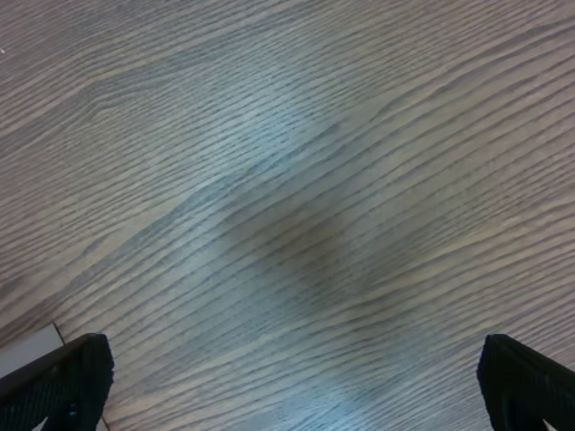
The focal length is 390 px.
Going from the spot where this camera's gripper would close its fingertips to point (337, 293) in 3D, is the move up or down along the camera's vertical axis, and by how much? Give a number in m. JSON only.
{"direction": "down", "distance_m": 0.024}

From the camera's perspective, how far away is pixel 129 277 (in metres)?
0.288

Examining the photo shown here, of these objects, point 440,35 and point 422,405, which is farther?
point 422,405

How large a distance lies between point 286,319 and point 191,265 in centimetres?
8.2

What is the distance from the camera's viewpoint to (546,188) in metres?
0.288

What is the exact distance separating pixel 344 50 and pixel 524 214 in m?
0.181

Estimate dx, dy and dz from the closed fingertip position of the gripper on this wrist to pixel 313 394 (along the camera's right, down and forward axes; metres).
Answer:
(0.020, 0.102, 0.202)

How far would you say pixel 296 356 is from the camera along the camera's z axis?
0.294 meters

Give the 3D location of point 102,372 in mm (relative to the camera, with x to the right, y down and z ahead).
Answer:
(-45, 38, 94)

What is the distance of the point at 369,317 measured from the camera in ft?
0.961

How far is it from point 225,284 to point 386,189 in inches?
5.42

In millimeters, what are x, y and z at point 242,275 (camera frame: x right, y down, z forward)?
(-33, 45, 289)

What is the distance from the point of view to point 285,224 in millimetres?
287

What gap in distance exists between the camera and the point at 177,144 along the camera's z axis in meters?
0.281

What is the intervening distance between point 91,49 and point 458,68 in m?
0.265

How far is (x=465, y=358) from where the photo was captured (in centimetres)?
29.7

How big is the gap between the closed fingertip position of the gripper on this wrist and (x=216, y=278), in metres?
0.201

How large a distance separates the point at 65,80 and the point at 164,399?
0.246 m

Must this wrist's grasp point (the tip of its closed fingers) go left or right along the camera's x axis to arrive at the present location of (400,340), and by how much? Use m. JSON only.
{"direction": "right", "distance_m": 0.086}

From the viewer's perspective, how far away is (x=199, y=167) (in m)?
0.283

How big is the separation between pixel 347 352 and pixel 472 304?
0.101m

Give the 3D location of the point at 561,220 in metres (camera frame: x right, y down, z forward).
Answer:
(0.206, 0.004, 0.290)

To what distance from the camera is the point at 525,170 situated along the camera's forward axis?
0.941 feet
